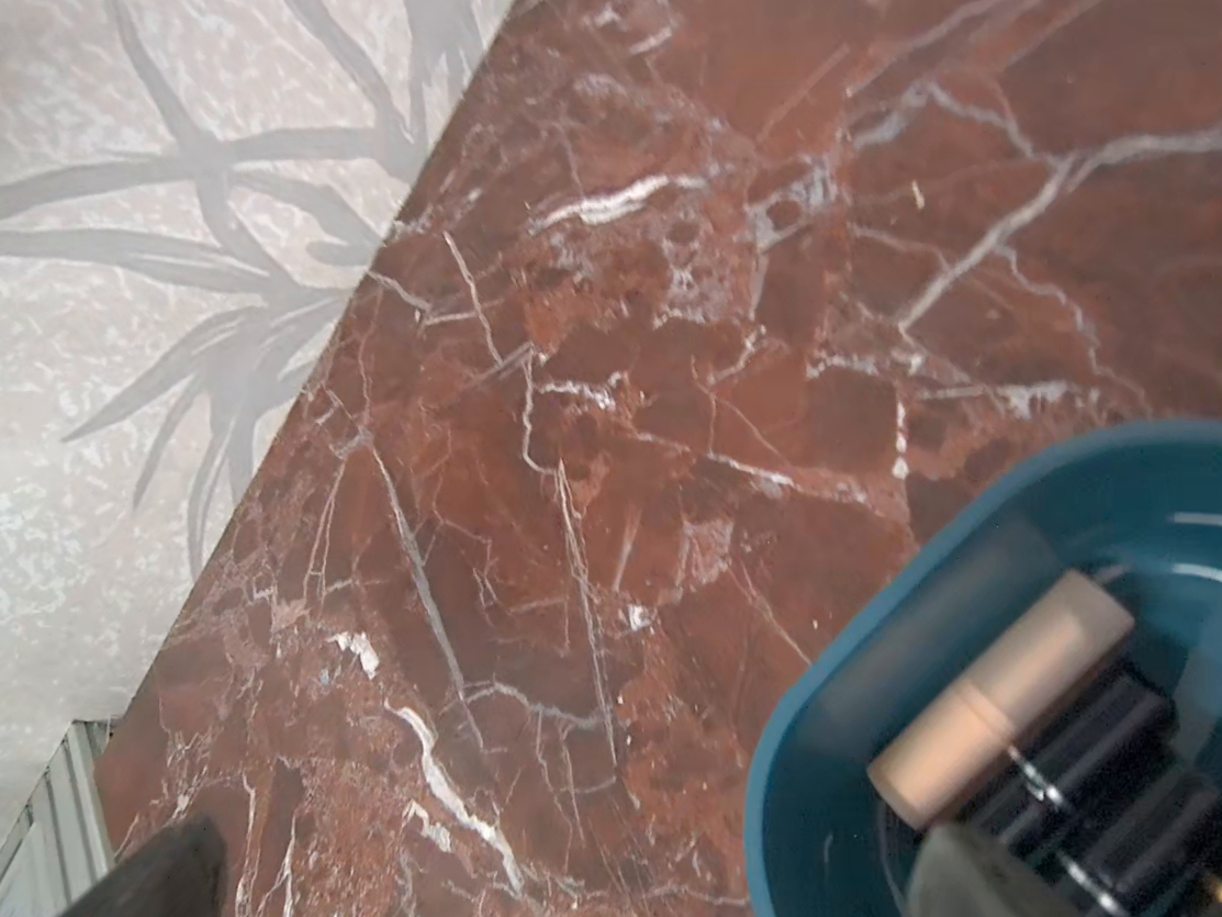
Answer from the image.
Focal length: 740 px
Give an estimate of the overall length of the beige tube at (1051, 648). Use meters. Just the number. Answer: 0.08
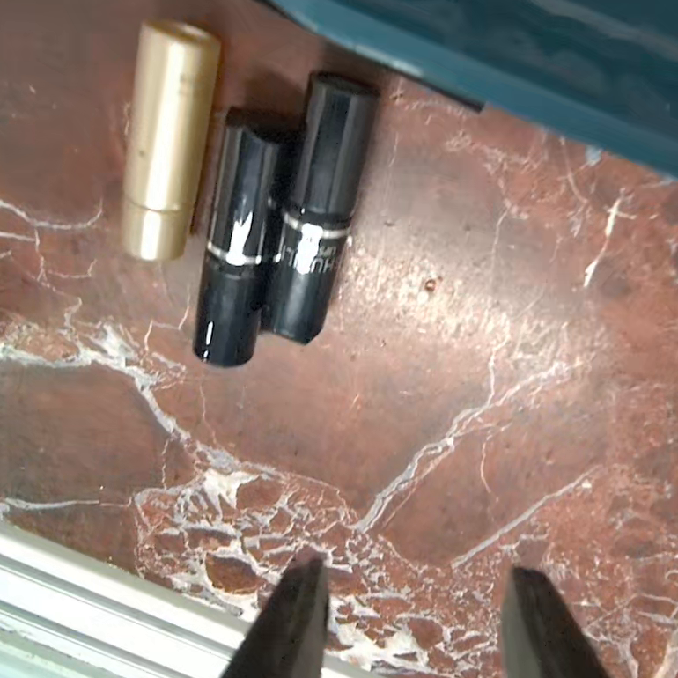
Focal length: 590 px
Give an estimate of the overall length of the black lipstick at (320, 197). Use meters. Just the number. Answer: 0.07
